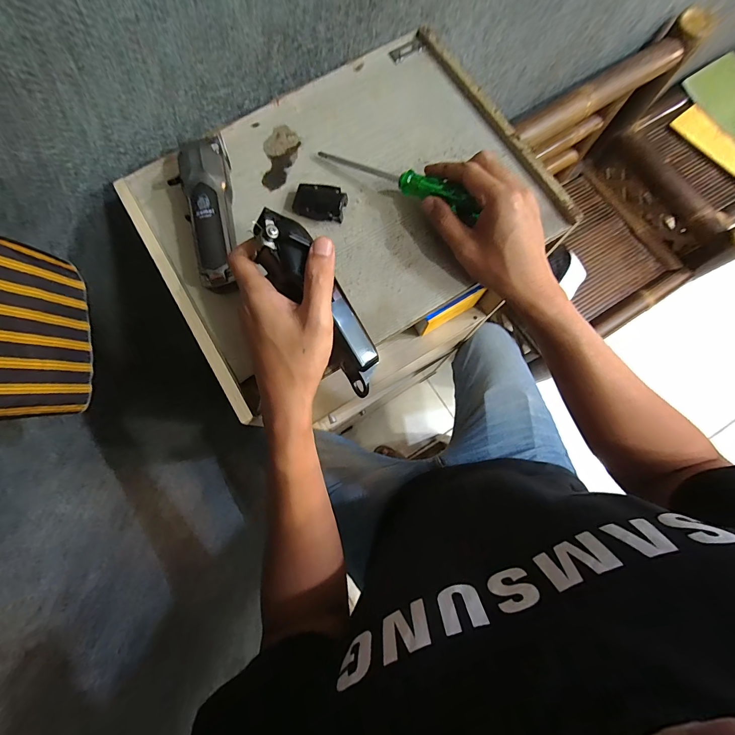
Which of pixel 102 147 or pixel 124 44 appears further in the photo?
pixel 102 147

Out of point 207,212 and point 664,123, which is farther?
point 664,123

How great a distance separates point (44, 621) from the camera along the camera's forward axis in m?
0.317

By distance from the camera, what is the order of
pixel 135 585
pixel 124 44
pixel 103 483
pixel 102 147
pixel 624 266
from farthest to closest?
pixel 624 266, pixel 103 483, pixel 135 585, pixel 102 147, pixel 124 44

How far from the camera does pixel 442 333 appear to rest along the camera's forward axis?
2.112ft

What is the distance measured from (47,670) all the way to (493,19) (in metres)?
0.915

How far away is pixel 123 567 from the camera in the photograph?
0.423m

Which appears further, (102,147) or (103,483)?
(103,483)

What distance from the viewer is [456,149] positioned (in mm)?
391

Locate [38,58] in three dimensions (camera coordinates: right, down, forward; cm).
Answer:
(-27.7, -26.0, 29.8)

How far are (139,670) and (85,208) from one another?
0.516 meters

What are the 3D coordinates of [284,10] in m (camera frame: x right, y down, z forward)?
(-0.086, -0.370, 0.367)

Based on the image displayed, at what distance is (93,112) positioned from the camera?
0.350 metres

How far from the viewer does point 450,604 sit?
243 millimetres

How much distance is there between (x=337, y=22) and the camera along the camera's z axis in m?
0.406

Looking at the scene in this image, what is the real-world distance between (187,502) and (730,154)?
168.2cm

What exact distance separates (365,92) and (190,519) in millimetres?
682

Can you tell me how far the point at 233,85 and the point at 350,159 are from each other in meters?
0.161

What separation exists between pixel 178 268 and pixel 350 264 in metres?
0.179

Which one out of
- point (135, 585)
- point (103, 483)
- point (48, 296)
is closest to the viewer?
point (48, 296)

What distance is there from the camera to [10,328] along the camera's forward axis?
9.68 inches

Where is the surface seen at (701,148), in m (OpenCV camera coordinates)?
(1.009, -0.663, 1.071)

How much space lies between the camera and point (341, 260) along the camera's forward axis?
369 mm
